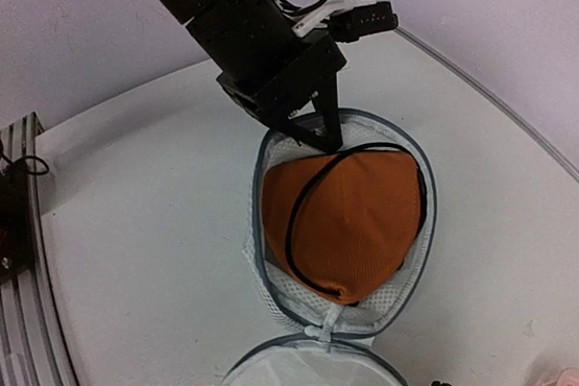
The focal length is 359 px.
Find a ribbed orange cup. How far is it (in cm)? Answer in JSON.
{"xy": [345, 219], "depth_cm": 27.4}
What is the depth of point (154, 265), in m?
0.35
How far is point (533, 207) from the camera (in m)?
0.43
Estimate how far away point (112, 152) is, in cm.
43.3
